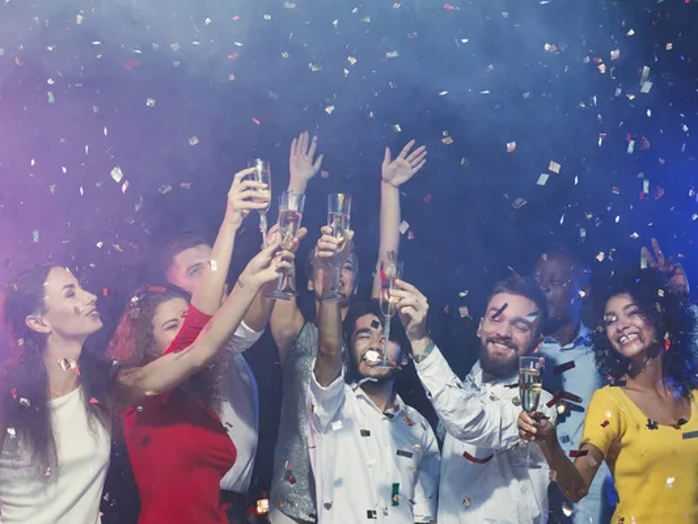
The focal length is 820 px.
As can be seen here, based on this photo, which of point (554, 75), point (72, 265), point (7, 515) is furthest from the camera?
point (554, 75)

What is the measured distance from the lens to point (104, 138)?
3.46m

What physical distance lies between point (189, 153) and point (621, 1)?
2.40 metres

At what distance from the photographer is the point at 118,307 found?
3376mm

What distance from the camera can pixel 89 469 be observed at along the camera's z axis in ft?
9.27

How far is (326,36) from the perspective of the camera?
3831mm

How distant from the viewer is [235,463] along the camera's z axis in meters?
3.10

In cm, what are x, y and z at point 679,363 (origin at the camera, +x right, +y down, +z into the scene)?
(136, 42, 341)

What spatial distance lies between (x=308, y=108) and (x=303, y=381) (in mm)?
1311

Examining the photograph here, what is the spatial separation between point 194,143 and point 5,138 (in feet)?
2.52

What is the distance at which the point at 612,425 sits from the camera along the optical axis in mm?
3046

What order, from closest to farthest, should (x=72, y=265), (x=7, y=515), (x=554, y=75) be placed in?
1. (x=7, y=515)
2. (x=72, y=265)
3. (x=554, y=75)

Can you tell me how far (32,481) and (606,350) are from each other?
7.46 feet

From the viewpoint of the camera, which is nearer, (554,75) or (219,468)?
(219,468)

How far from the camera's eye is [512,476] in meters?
3.05

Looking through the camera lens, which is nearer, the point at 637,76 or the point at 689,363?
the point at 689,363

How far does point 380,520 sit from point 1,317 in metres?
1.54

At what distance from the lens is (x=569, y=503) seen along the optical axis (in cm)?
332

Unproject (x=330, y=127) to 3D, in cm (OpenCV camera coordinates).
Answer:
(-9, -63, 389)

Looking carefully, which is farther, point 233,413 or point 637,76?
point 637,76

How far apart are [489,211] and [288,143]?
1144 millimetres

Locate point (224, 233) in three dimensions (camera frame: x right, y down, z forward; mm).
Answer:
(-458, -104, 3027)

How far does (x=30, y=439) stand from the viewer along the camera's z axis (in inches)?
110
